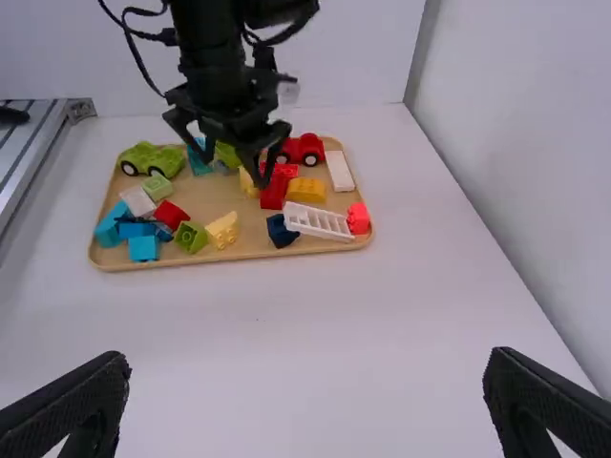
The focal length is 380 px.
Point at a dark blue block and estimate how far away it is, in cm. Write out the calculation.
Position in the image: (281, 236)
Edge pixels: (268, 217), (290, 243)
Size in pixels = √((290 − 268)² + (243 − 217)²) = 34 px
Actual size ≈ 4.5 cm
Depth = focal length × actual size / size in pixels = 380 × 4.5 / 34 = 50.3 cm
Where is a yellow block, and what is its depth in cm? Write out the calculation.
Position in the image: (304, 190)
Edge pixels: (287, 188), (325, 191)
Size in pixels = √((325 − 287)² + (191 − 188)²) = 38 px
Actual size ≈ 5.7 cm
Depth = focal length × actual size / size in pixels = 380 × 5.7 / 38 = 57.0 cm
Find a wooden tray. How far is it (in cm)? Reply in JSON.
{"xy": [208, 196], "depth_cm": 57.2}
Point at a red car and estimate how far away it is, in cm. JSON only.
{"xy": [304, 150], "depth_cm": 62.2}
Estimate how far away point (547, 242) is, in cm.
47.6
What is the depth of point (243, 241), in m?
0.512
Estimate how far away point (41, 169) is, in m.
0.596
